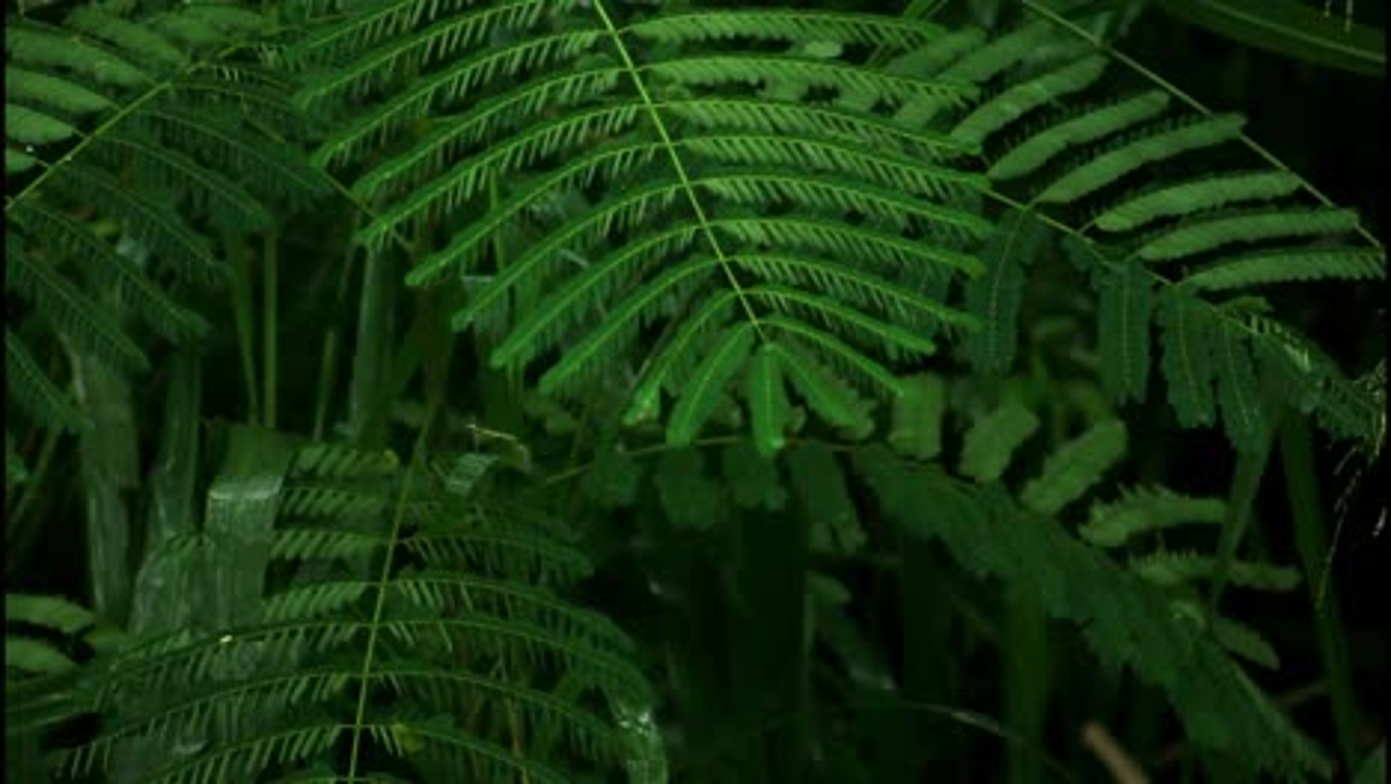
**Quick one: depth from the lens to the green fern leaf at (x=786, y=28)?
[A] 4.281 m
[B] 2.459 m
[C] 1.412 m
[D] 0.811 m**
D

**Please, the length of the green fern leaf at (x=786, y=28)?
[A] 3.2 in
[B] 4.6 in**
A

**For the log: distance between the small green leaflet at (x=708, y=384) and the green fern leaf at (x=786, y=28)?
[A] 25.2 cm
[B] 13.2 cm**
B

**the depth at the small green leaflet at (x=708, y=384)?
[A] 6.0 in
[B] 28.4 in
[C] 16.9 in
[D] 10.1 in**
B

